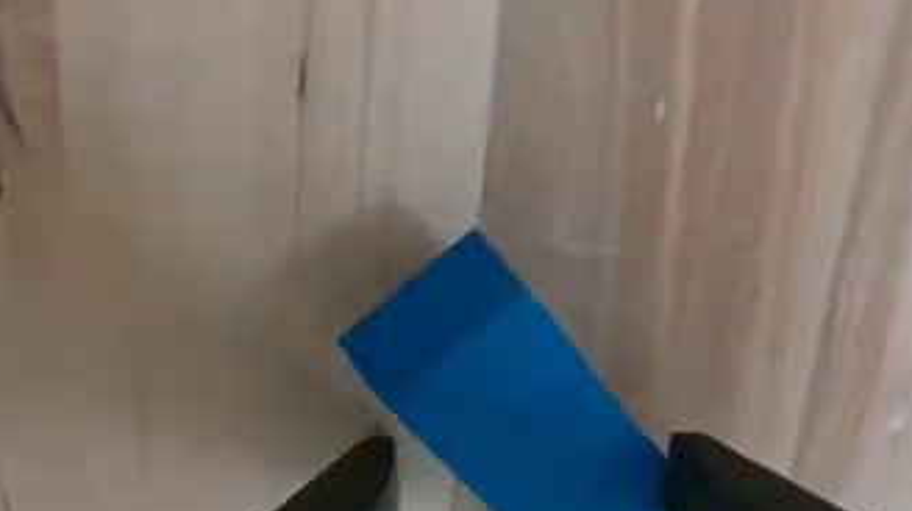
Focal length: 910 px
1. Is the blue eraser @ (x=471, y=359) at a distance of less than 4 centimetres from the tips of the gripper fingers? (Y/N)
Y
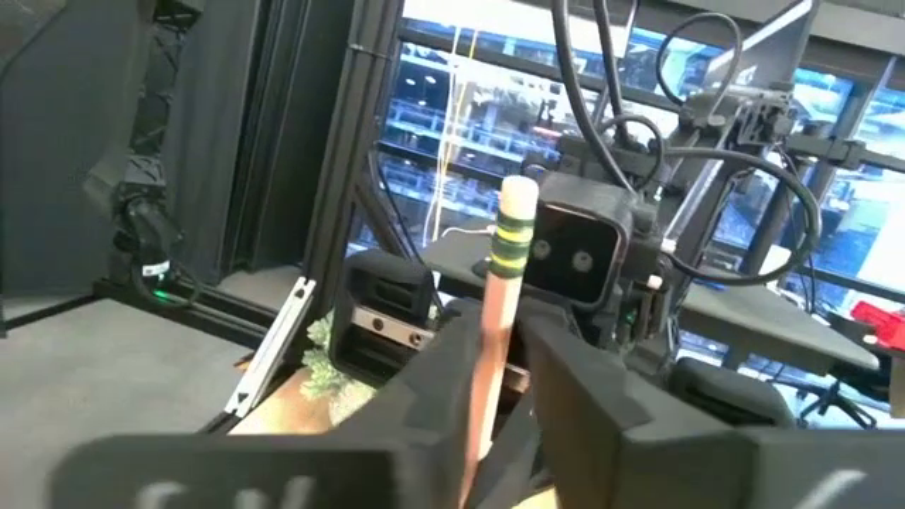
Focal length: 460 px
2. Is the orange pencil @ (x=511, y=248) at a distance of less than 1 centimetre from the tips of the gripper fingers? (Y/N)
N
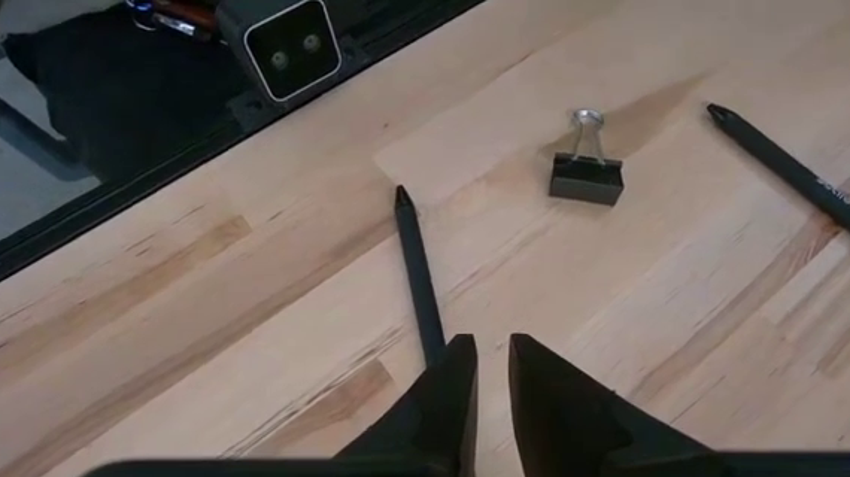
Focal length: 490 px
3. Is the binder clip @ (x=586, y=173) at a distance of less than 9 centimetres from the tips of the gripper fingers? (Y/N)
N
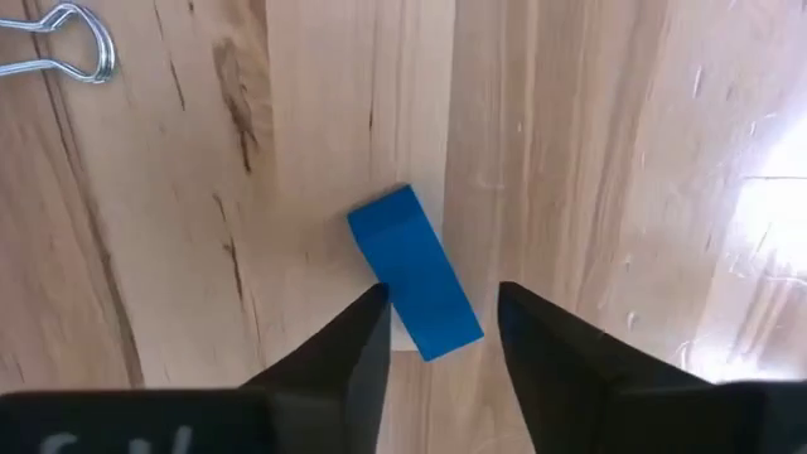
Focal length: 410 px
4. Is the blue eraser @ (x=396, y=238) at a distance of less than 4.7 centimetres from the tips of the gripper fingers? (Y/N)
Y
